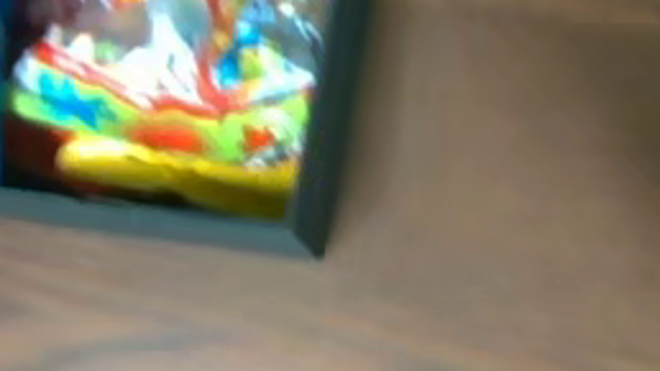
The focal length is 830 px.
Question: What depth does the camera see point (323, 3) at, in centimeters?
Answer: 37 centimeters.

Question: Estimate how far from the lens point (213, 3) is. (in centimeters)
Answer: 35 centimeters.

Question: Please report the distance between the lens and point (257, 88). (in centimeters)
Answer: Point (257, 88) sits about 36 centimeters away.

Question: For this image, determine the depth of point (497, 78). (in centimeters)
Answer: The depth is 41 centimeters.

